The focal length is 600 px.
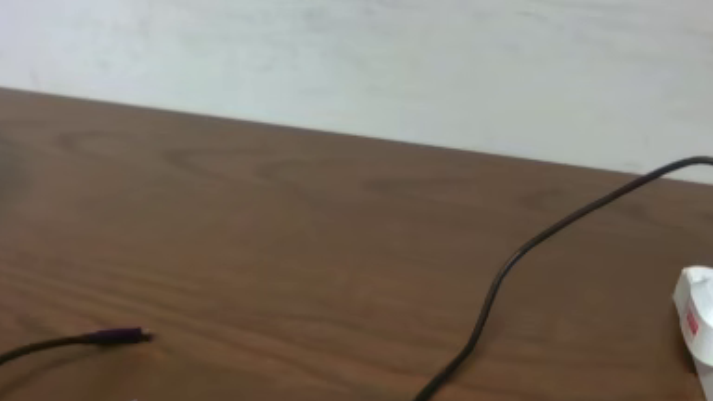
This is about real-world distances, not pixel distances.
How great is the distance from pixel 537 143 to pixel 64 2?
0.50 meters

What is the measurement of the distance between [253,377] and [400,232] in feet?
0.57

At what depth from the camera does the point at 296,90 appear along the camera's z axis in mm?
626

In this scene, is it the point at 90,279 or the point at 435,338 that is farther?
the point at 90,279

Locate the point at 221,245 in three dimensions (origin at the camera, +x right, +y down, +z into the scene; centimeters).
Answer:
(-9.5, 3.4, 45.2)

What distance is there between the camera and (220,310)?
1.268 ft

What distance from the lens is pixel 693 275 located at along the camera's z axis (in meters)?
0.34

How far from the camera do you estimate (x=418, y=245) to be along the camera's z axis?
17.72 inches

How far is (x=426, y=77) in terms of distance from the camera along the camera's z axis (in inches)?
22.82

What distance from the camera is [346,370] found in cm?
33.7

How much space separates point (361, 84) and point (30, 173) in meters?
0.30

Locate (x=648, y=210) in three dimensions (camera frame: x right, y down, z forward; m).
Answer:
(0.256, 0.009, 0.498)

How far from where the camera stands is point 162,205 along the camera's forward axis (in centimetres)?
50.4

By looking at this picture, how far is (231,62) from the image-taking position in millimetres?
635

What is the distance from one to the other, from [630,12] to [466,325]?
322 mm

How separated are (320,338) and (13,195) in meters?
0.30

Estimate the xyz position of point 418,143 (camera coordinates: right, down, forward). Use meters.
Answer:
(0.065, -0.057, 0.613)

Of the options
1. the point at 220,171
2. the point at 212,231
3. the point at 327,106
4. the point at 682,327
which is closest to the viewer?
the point at 682,327

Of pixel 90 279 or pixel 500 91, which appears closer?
pixel 90 279

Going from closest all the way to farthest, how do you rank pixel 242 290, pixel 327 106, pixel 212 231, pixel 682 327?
pixel 682 327 < pixel 242 290 < pixel 212 231 < pixel 327 106

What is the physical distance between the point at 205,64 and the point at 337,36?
0.14m

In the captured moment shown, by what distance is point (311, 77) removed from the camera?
2.019 feet

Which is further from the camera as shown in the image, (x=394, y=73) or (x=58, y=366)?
(x=394, y=73)
